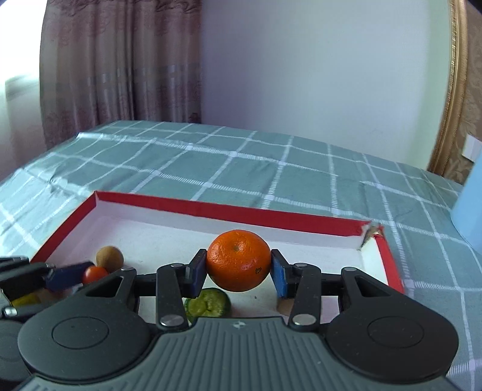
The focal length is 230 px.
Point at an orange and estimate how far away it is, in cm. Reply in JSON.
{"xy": [238, 261], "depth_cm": 12.3}
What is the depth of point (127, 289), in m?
0.070
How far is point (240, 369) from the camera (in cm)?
4.0
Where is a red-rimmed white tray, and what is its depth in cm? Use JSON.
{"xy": [154, 231], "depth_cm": 23.2}
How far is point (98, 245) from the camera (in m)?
0.207
